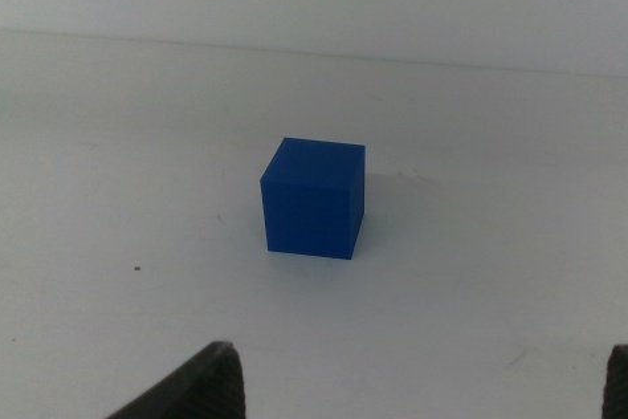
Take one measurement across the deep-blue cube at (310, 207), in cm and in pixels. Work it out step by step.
True span ~ 7.0 cm
Endpoints: (306, 253), (318, 141)
Span in the image = sqrt((318 - 306)**2 + (253 - 141)**2) = 113 px
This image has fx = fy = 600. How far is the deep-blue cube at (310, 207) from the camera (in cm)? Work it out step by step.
Depth = focal length * true span / span in the image = 600 * 7.0 / 113 = 37.2 cm
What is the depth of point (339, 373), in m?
0.299
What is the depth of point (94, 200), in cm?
39.7
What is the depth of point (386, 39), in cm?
62.3
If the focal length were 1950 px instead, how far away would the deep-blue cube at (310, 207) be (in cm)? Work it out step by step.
Depth = focal length * true span / span in the image = 1950 * 7.0 / 113 = 120.8 cm
